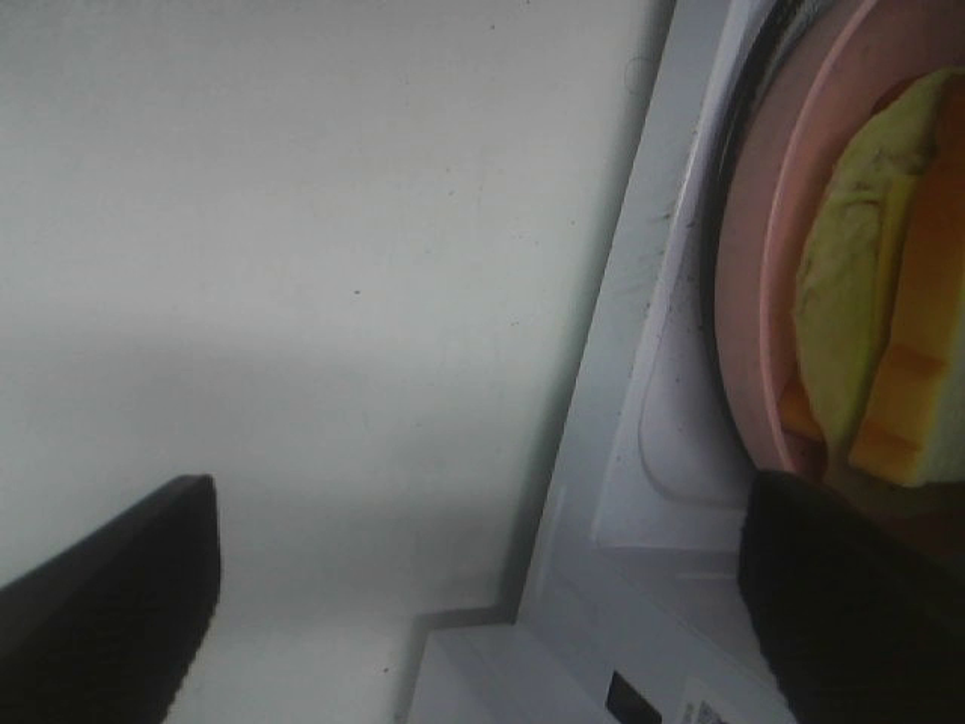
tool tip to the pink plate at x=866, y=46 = 212 mm
